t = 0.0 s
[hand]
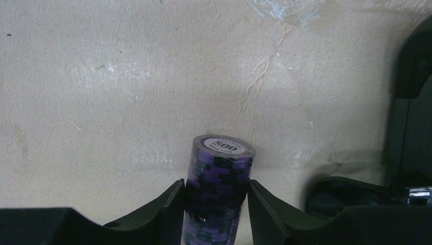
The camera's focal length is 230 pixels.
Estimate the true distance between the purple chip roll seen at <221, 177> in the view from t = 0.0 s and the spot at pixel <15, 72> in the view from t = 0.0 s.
about 14.9 centimetres
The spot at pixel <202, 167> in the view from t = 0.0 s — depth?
about 12.4 centimetres
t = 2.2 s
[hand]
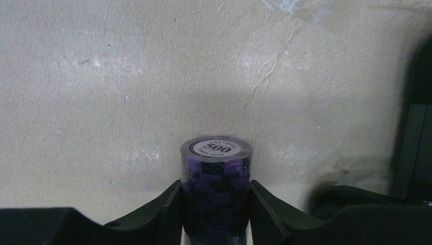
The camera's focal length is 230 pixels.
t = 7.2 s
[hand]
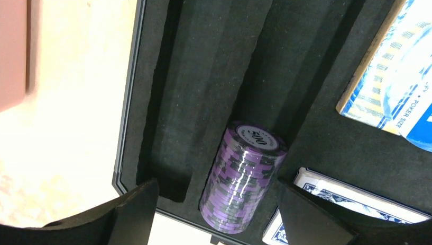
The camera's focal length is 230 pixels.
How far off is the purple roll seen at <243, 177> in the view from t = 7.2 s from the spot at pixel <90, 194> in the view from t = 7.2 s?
about 21.4 centimetres
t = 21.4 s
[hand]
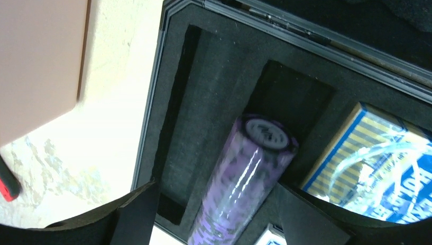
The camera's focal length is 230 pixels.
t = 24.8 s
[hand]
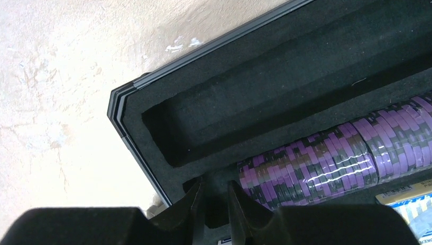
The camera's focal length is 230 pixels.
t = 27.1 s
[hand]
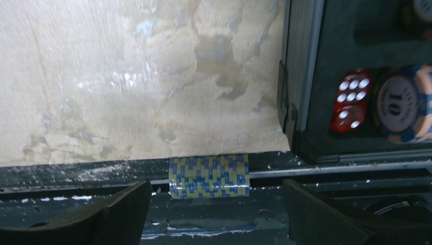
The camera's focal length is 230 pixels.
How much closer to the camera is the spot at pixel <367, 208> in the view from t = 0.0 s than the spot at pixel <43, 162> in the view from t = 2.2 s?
11.2 centimetres
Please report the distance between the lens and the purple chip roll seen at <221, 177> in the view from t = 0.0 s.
about 12.1 centimetres
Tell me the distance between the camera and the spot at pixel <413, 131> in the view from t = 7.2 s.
about 10.7 centimetres
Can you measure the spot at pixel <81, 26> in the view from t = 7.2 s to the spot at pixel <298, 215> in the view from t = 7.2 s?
about 21.0 centimetres
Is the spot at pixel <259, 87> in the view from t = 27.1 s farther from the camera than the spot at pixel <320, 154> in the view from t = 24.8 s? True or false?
true
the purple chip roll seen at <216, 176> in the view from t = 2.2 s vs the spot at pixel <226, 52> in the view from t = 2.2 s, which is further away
the spot at pixel <226, 52> in the view from t = 2.2 s
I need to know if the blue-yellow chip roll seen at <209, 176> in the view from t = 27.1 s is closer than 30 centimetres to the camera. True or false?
true
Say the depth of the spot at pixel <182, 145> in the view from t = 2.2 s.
about 12.9 centimetres
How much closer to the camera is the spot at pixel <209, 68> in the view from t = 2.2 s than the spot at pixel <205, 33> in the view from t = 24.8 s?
3.1 centimetres
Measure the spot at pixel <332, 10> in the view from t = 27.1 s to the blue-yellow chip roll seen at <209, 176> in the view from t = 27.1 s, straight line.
about 14.3 centimetres
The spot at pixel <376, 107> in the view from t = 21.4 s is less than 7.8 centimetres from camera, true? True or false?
false
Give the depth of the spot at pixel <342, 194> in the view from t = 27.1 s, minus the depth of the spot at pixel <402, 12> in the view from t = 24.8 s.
9.8 centimetres
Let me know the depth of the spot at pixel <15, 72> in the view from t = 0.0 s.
about 15.1 centimetres
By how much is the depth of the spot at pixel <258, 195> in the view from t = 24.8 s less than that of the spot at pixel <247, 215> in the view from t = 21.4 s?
3.3 centimetres
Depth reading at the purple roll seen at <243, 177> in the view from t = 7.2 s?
about 13.2 centimetres
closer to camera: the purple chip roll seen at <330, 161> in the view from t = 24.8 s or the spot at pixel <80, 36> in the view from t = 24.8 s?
the purple chip roll seen at <330, 161> in the view from t = 24.8 s
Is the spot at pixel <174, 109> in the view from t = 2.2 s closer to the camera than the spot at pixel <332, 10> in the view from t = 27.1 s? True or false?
false
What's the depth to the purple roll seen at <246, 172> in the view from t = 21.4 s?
about 13.6 centimetres
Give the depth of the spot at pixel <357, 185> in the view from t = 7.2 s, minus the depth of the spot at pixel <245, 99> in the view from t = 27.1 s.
-3.0 centimetres
